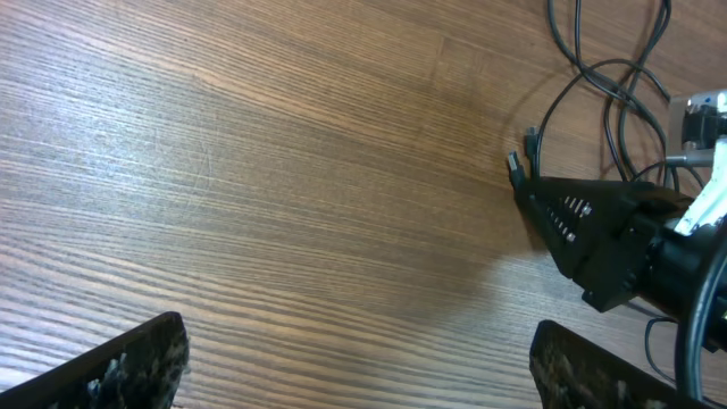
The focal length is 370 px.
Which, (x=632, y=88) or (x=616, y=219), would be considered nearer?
(x=616, y=219)

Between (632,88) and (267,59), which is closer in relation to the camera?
(267,59)

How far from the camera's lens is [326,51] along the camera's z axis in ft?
0.880

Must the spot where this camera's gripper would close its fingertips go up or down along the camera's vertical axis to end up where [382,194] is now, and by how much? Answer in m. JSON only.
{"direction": "up", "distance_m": 0.042}

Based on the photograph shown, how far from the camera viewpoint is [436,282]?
0.934ft

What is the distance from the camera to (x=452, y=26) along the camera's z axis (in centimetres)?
29.4

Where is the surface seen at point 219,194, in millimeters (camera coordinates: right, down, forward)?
(-97, -7, 247)

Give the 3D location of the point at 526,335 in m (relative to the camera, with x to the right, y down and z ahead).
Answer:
(0.134, 0.108, 0.304)

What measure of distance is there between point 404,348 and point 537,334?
0.197 metres

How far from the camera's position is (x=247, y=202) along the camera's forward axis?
9.90 inches

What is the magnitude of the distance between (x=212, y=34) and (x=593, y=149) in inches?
12.73

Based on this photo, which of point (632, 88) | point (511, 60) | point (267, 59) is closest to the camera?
point (267, 59)

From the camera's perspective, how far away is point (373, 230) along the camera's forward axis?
0.273m

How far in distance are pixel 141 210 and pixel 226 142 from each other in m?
0.069

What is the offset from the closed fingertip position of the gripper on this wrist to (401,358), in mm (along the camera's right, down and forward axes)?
(29, 81, 181)

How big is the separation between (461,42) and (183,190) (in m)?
0.238

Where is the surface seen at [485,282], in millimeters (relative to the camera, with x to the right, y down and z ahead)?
(97, 62, 295)

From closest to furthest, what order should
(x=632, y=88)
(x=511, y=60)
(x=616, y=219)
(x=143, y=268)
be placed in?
(x=616, y=219)
(x=143, y=268)
(x=511, y=60)
(x=632, y=88)

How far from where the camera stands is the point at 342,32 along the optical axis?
0.272 metres

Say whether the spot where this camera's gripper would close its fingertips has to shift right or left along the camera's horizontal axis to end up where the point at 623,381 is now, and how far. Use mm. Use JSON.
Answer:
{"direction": "right", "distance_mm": 47}

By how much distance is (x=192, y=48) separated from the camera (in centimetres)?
24.6

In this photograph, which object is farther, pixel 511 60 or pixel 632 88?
pixel 632 88

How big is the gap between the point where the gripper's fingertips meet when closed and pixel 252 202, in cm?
17.8

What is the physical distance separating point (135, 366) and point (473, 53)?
30.4 cm

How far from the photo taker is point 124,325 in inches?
9.11

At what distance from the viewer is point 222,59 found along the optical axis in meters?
0.250

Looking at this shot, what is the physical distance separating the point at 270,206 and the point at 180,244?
63mm
